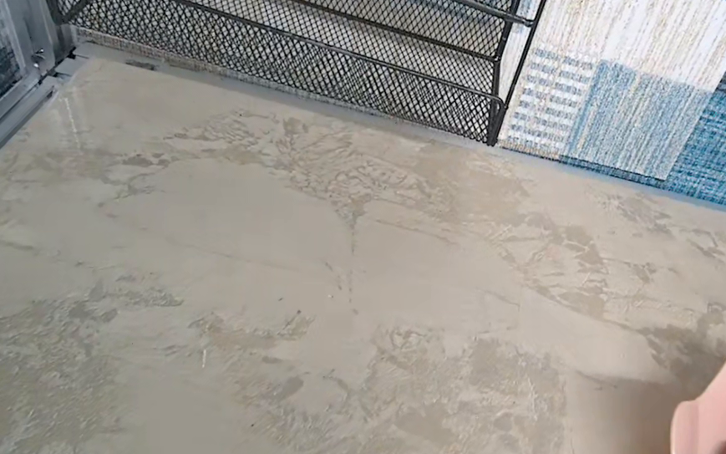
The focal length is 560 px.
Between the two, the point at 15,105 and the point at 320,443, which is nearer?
the point at 320,443

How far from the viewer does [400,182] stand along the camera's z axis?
518mm

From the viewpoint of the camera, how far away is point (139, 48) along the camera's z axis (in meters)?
0.601

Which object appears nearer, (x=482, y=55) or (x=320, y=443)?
(x=320, y=443)

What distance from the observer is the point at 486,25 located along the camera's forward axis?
1.672 ft

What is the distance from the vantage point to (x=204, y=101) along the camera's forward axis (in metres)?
0.561

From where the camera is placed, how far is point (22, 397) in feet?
1.187

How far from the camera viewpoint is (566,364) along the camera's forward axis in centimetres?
40.1

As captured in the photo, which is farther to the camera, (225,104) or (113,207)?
(225,104)

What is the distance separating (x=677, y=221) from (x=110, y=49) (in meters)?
0.570

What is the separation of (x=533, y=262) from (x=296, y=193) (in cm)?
20.6

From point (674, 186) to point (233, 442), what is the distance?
520 mm

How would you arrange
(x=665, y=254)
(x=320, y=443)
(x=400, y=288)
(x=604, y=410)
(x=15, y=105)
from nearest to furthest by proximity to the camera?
(x=320, y=443) → (x=604, y=410) → (x=400, y=288) → (x=665, y=254) → (x=15, y=105)

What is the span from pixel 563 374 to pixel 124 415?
0.909 feet

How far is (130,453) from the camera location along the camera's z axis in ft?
1.128

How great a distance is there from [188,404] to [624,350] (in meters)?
0.308

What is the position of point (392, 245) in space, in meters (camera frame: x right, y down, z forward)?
(0.026, 0.014, 0.466)

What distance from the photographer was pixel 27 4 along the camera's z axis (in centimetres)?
58.3

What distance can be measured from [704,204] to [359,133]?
0.385 metres

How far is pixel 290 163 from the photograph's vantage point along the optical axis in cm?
51.6

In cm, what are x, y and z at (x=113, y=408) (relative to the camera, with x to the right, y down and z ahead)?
(-13.3, 9.6, 36.1)

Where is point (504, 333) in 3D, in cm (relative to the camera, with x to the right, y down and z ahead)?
(10.7, 7.6, 41.6)

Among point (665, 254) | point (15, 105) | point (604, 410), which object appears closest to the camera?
point (604, 410)
